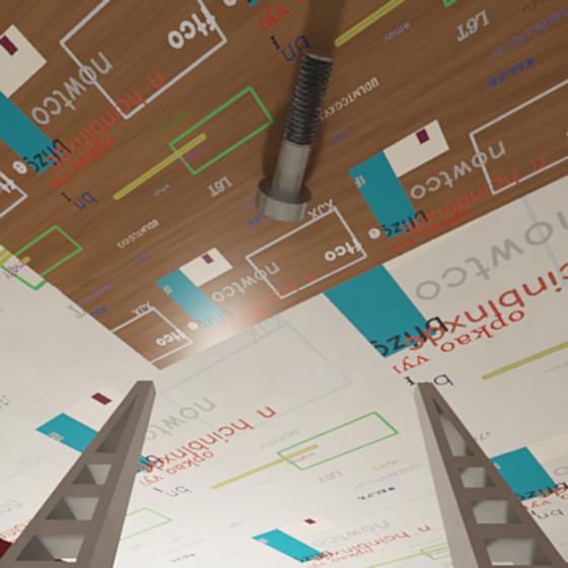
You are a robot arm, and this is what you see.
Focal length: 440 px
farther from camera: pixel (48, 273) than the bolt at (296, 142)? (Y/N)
Y

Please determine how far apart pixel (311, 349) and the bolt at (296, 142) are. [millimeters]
Best guess: 220 mm.

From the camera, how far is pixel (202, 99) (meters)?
0.280 m.

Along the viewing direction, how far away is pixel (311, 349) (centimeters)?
Close to 42.8 cm.

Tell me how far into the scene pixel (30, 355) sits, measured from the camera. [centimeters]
Roughly 43.5 cm.

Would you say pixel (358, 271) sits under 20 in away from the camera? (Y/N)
Y

